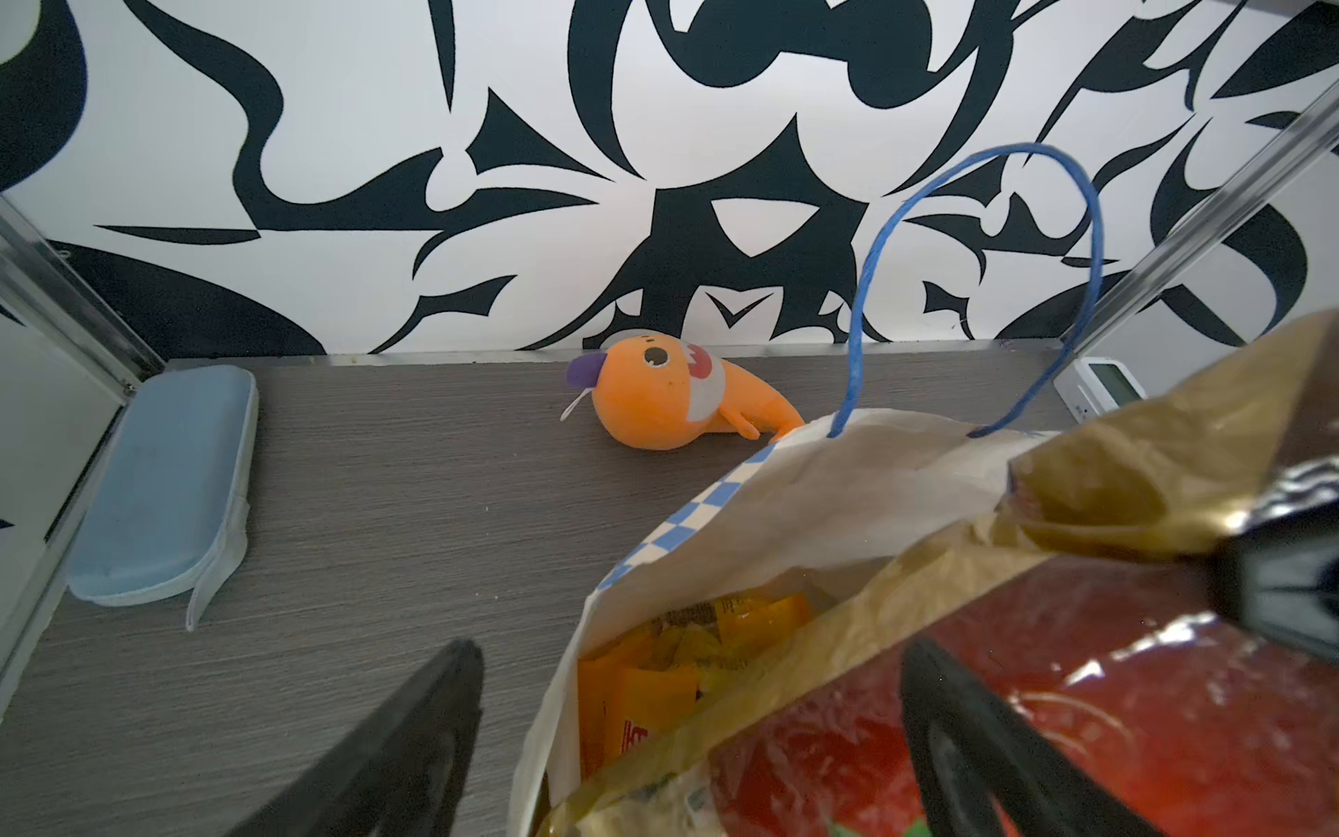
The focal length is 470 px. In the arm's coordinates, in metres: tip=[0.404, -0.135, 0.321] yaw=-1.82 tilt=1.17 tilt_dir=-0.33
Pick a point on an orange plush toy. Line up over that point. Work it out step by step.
Orange plush toy: pixel (674, 400)
Spot straight below the gripper: (601, 776)
Gap right in the picture ≈ 0.032 m
Gap up in the picture ≈ 0.237 m
Picture right, in the arm's axes = (cos(yaw), sin(yaw)) = (cos(-1.82), sin(-1.82)) = (-0.247, -0.969)
Picture up, in the arm's axes = (-sin(yaw), cos(yaw)) = (0.969, -0.247)
Move = gap right × picture right + gap up × picture up = 0.032 × (-0.247, -0.969) + 0.237 × (0.969, -0.247) = (0.222, -0.090) m
Target = tip + move = (0.404, -0.135) + (0.222, -0.090) = (0.626, -0.225) m
Distance to move = √(0.222² + (-0.090)²) = 0.240 m
Lined up before the move (within 0.02 m)? 0.240 ≥ 0.02, so no
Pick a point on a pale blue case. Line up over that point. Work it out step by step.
Pale blue case: pixel (168, 485)
Spot straight below the gripper: (601, 776)
Gap right in the picture ≈ -0.334 m
Gap up in the picture ≈ 0.156 m
Picture right, in the arm's axes = (cos(yaw), sin(yaw)) = (cos(-1.82), sin(-1.82)) = (-0.247, -0.969)
Picture up, in the arm's axes = (-sin(yaw), cos(yaw)) = (0.969, -0.247)
Move = gap right × picture right + gap up × picture up = -0.334 × (-0.247, -0.969) + 0.156 × (0.969, -0.247) = (0.234, 0.285) m
Target = tip + move = (0.404, -0.135) + (0.234, 0.285) = (0.638, 0.150) m
Distance to move = √(0.234² + 0.285²) = 0.369 m
Lined up before the move (within 0.02 m)? 0.369 ≥ 0.02, so no
